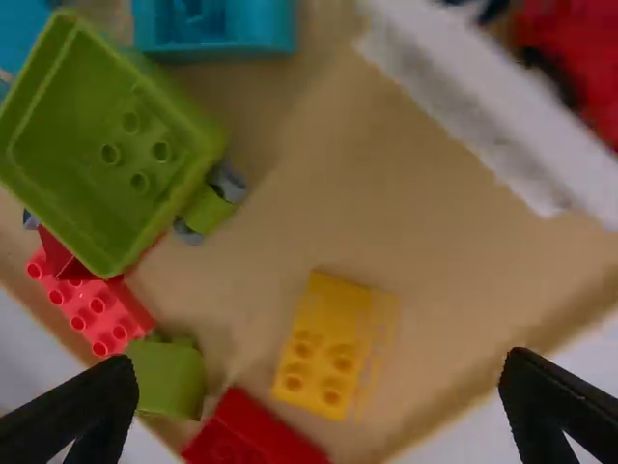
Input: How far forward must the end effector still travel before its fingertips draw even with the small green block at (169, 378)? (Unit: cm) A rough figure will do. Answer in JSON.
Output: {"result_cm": 6}
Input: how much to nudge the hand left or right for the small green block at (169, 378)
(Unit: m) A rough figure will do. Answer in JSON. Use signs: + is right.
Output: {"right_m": -0.07}
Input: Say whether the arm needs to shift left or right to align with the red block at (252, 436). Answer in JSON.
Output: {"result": "left"}
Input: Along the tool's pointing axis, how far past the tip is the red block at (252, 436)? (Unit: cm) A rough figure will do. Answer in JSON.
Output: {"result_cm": 5}
